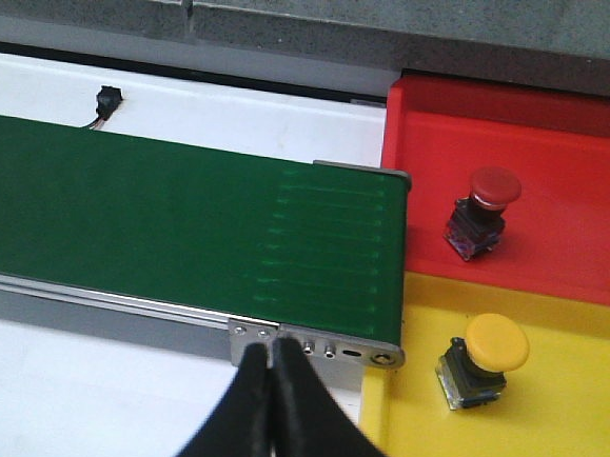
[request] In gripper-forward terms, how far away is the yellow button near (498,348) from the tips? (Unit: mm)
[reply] Around 175 millimetres
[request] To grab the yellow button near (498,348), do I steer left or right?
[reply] Right
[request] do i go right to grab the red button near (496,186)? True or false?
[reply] True
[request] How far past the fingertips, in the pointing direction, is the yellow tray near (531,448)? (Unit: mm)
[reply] Around 184 millimetres
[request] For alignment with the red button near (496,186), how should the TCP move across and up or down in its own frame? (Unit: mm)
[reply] 165 millimetres to the right / 29 millimetres down
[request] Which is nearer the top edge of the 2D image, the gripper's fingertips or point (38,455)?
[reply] The gripper's fingertips
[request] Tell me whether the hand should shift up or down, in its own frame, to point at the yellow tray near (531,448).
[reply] Down
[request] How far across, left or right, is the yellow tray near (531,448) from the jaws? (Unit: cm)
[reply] 17.1 centimetres to the right
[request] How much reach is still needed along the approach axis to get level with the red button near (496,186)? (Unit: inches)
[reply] Around 11.2 inches
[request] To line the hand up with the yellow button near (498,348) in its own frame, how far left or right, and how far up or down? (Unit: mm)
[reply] 134 millimetres to the right / 100 millimetres down
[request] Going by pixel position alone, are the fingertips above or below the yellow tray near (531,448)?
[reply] Above
